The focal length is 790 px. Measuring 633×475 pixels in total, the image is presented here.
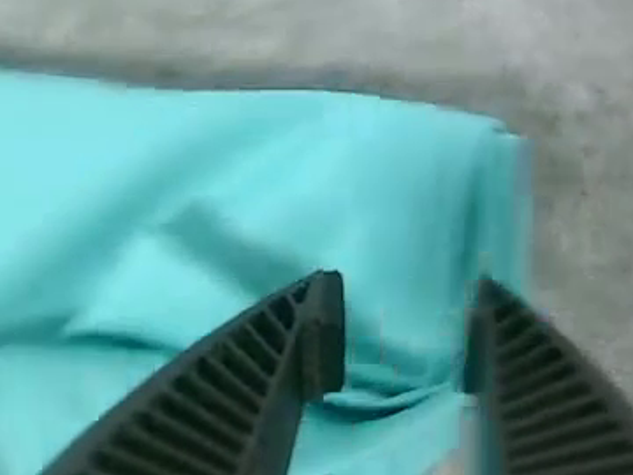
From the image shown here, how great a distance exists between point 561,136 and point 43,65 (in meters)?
0.133

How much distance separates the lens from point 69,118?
0.189 m

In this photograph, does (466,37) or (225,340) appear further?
(466,37)

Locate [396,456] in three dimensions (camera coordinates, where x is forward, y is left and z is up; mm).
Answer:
(199, -20, -53)

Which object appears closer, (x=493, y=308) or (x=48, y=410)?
(x=493, y=308)

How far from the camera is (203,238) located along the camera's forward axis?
19.3cm

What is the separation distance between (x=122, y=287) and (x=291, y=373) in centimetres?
9.1

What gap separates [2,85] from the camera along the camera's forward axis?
188 mm

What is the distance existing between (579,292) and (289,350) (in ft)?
0.389

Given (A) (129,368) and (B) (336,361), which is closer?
(B) (336,361)

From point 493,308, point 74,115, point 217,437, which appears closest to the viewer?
point 217,437

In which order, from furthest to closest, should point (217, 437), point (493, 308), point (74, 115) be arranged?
point (74, 115), point (493, 308), point (217, 437)

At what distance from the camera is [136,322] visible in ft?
0.642

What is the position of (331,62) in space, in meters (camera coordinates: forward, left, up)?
(0.202, -0.004, 0.045)

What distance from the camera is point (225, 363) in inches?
4.40

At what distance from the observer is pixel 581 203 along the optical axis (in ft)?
0.677

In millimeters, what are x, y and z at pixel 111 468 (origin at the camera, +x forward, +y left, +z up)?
(92, 22, -25)

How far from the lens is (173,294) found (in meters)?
0.195

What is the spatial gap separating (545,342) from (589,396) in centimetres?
1.3

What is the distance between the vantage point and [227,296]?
0.634 ft

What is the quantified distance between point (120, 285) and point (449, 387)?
8.3cm

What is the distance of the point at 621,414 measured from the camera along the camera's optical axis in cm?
9.5

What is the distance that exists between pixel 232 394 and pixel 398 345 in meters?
0.095
